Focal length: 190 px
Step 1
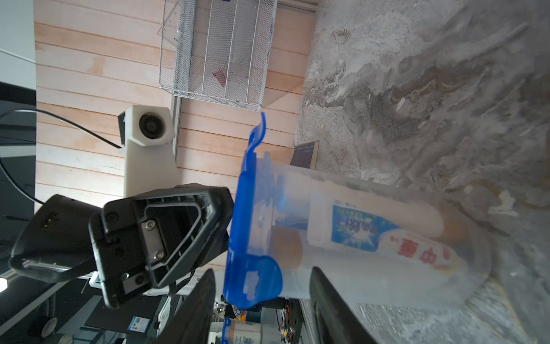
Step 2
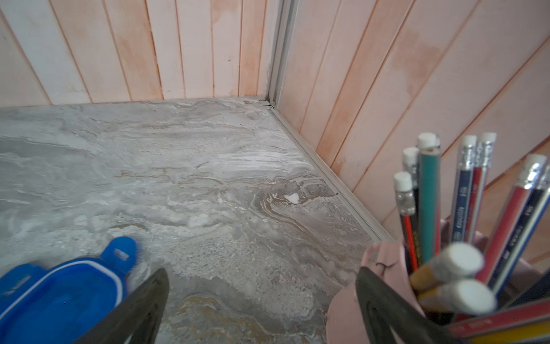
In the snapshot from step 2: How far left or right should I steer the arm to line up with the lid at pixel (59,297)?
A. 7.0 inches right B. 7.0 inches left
B
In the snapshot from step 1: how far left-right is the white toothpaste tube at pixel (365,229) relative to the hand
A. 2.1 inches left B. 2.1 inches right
B
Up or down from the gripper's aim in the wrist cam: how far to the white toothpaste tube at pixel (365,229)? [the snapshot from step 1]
0.6 inches up.
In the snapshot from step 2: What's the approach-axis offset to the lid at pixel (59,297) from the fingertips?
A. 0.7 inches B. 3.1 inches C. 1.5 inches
C
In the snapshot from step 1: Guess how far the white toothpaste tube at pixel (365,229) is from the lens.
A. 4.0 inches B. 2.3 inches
A
